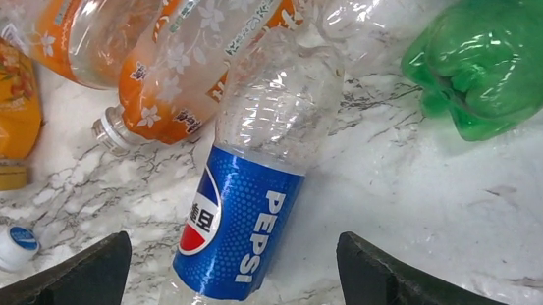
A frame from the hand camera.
Lateral shift needed to align the end effector with the white cap at (15, 246) (inches)? left by 7 inches
From the fingertips, how far forward (along the gripper axis) is the white cap at (15, 246) (inches)? roughly 3 inches
